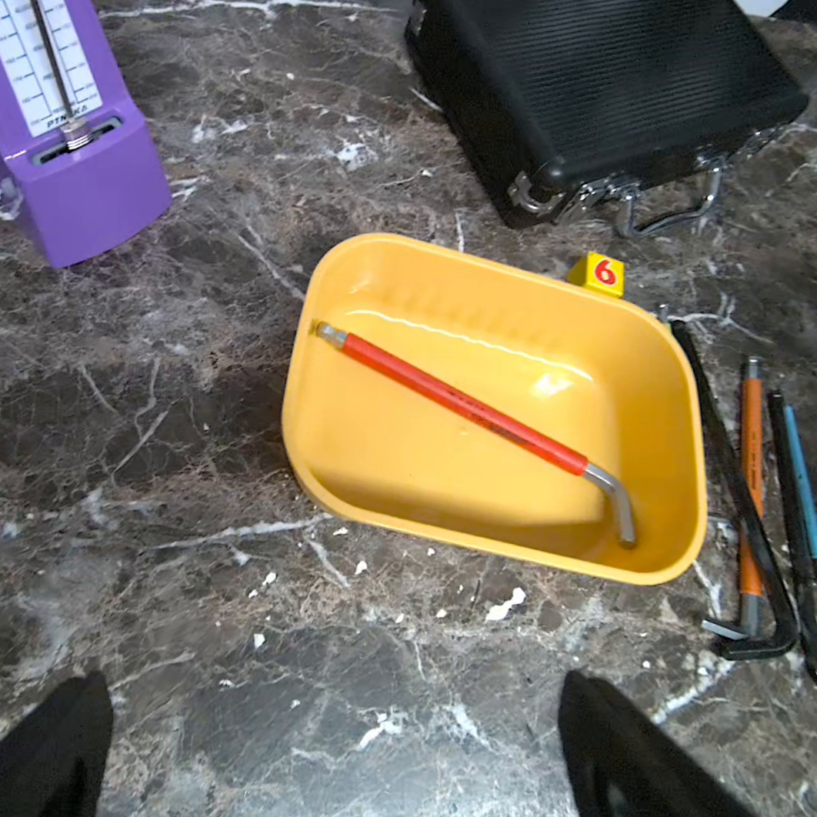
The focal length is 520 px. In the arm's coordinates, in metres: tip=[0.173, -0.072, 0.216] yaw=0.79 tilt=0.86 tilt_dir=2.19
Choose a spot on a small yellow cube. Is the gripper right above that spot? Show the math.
Small yellow cube: pixel (597, 271)
Spot straight below the gripper: (271, 649)
Gap right in the picture ≈ 0.222 m
Gap up in the picture ≈ 0.232 m
Picture right, in the arm's axes = (cos(yaw), sin(yaw)) = (cos(0.79), sin(0.79)) = (0.704, 0.710)
Picture up, in the arm's axes = (-sin(yaw), cos(yaw)) = (-0.710, 0.704)
Move = gap right × picture right + gap up × picture up = 0.222 × (0.704, 0.710) + 0.232 × (-0.710, 0.704) = (-0.008, 0.321) m
New position = tip + move = (0.173, -0.072) + (-0.008, 0.321) = (0.165, 0.249) m
Length of the move = √((-0.008)² + 0.321²) = 0.321 m
Lined up (within 0.02 m)? 0.321 ≥ 0.02, so no
